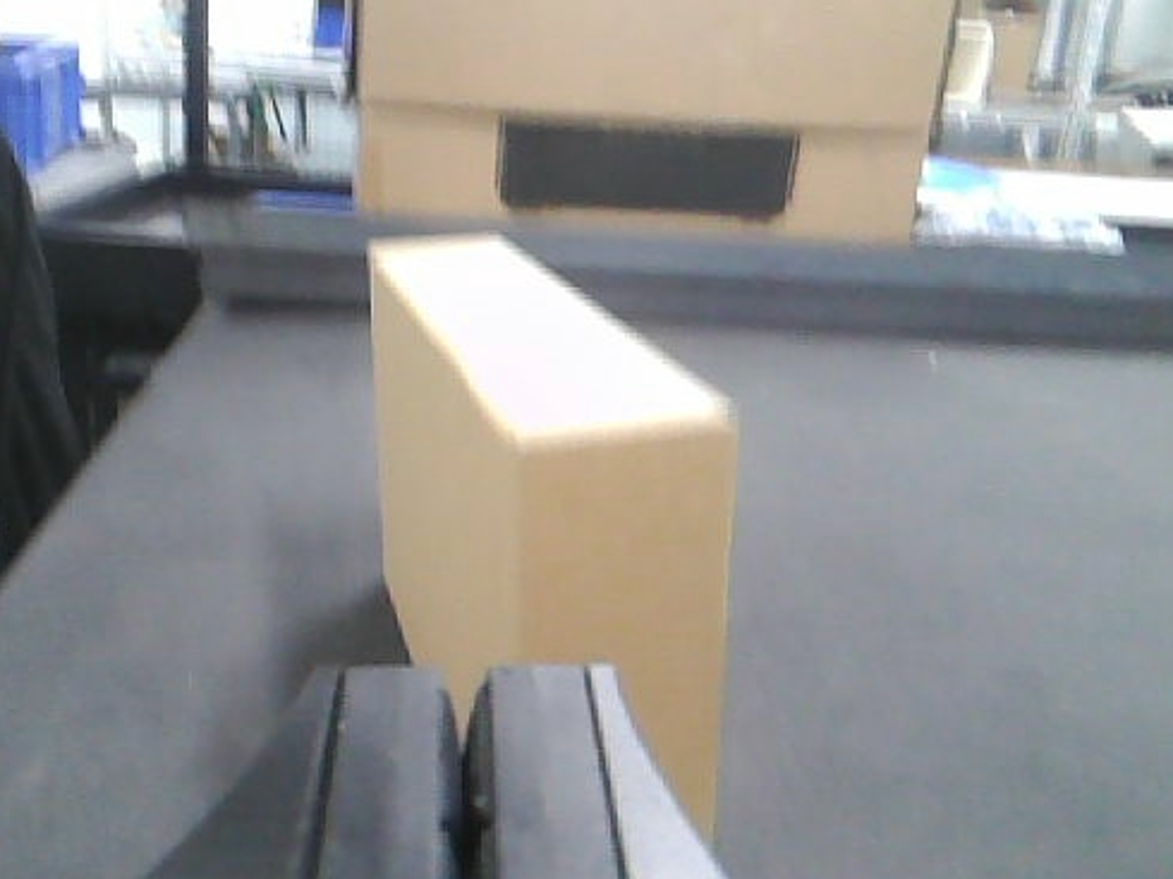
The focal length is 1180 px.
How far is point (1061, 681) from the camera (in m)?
0.460
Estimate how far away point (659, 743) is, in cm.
29.2
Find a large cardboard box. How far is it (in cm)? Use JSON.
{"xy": [604, 87], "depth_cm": 92.0}
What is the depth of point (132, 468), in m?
0.632
